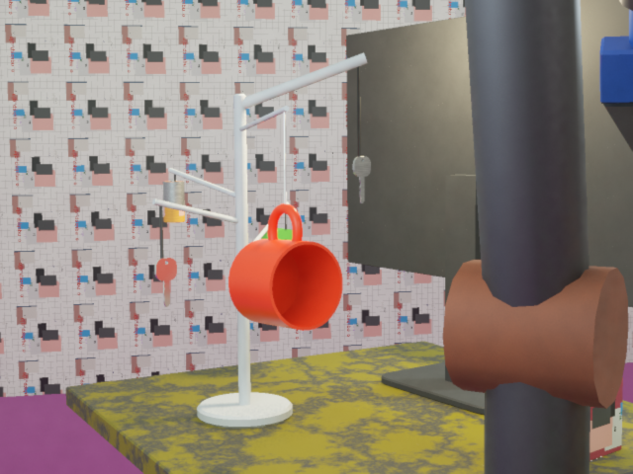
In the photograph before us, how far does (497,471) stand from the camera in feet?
2.109

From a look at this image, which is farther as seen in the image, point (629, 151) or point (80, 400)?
point (80, 400)

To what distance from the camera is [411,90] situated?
4.413 feet

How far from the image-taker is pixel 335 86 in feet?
14.167

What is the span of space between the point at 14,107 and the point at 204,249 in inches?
39.00

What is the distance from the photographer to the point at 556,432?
0.625 metres

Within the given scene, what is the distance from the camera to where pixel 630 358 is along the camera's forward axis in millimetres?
4706

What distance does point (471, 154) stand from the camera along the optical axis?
49.52 inches

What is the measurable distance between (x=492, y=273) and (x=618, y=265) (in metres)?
0.505

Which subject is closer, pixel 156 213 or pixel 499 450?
pixel 499 450

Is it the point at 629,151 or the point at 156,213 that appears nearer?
the point at 629,151

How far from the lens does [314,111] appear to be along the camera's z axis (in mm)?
4311

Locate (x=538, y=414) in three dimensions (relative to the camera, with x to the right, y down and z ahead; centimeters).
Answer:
(14.1, 11.3, 62.4)

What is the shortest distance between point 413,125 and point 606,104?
0.453 metres

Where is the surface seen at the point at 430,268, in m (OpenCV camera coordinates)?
(0.156, 0.042, 1.336)

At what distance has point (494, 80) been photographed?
23.11 inches

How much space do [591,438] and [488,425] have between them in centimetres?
38.2
